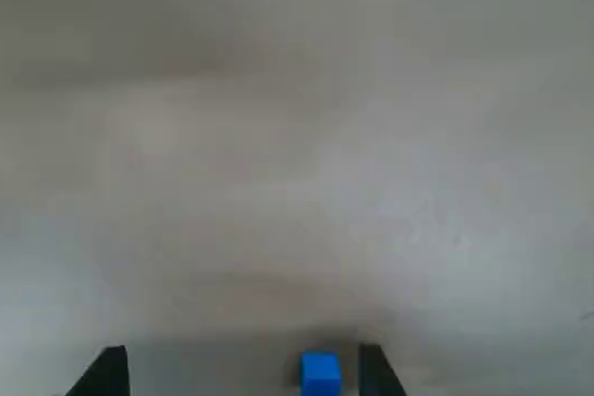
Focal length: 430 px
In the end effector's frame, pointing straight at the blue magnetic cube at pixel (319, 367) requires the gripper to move down.
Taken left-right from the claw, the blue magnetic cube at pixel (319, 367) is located 3.4 cm right.
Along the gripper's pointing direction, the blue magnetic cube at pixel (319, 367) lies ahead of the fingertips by 6.6 cm.
